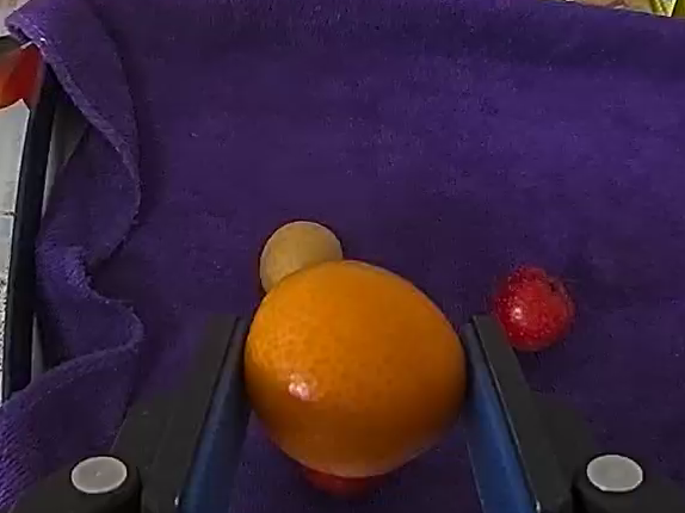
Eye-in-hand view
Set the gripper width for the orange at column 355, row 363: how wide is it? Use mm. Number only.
33

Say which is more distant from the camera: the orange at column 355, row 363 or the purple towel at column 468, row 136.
purple towel

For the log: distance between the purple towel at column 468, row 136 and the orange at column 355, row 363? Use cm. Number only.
18.7

